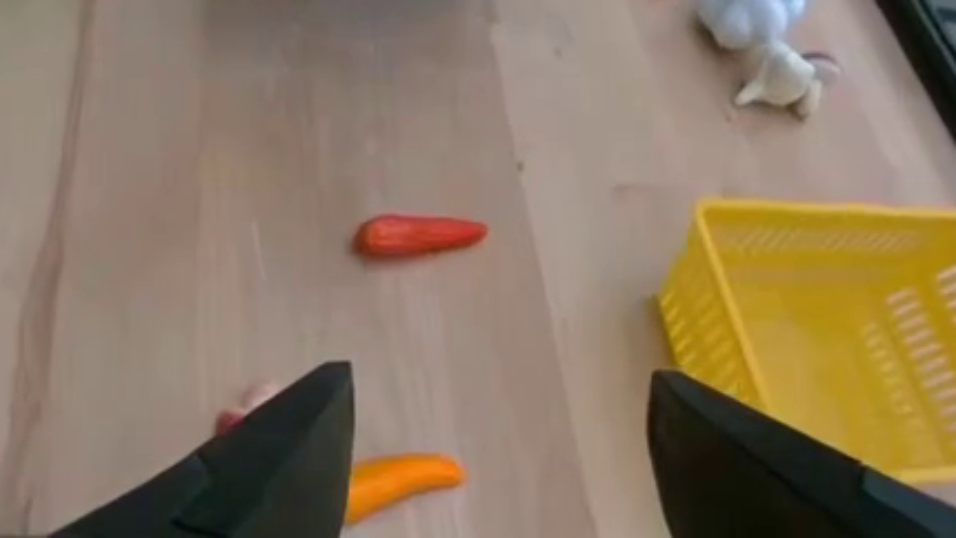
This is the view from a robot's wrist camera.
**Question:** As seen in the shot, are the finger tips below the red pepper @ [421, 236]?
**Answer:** Yes.

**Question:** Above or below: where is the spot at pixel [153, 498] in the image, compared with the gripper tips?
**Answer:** Below.

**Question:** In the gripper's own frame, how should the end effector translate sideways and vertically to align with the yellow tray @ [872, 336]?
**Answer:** Right 0.195 m / down 0.093 m.

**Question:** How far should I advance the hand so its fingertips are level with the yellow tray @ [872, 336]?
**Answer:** 0.213 m.

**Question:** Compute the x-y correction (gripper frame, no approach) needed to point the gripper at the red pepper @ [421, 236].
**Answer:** Left 0.018 m / down 0.033 m.

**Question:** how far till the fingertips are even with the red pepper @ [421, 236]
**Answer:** 0.182 m.

